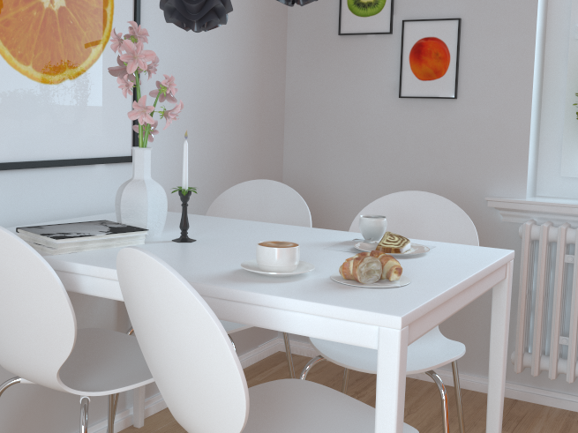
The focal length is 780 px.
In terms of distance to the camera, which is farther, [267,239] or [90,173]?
[90,173]

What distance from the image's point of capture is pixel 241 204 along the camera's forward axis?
2863 mm

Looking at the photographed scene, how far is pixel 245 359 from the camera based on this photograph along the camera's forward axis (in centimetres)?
344

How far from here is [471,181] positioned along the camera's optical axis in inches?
125

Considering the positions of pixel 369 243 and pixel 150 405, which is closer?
pixel 369 243

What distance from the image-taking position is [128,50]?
2042 millimetres

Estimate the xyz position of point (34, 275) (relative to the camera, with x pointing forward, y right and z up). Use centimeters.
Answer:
(165, -54, -13)

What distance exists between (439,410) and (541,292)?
59 cm

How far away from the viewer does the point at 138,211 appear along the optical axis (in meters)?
2.07

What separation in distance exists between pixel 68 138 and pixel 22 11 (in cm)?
41

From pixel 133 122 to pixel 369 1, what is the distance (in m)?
1.25

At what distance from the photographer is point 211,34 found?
3.01 meters

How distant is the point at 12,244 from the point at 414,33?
2.10 meters

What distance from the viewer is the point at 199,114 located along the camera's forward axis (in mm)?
2994

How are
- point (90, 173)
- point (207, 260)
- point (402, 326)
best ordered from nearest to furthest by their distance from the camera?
point (402, 326) < point (207, 260) < point (90, 173)

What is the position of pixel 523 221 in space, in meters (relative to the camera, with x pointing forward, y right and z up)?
(3.09, 0.92, -0.02)

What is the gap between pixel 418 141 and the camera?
10.8 feet

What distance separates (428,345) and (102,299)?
1075mm

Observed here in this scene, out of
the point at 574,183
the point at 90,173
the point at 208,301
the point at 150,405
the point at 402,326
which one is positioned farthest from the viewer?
the point at 574,183

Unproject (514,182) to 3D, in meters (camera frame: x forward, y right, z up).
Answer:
(3.11, 0.89, 0.14)

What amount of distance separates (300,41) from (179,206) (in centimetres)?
104

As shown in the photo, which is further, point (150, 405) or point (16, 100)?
point (150, 405)

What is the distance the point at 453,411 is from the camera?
302cm
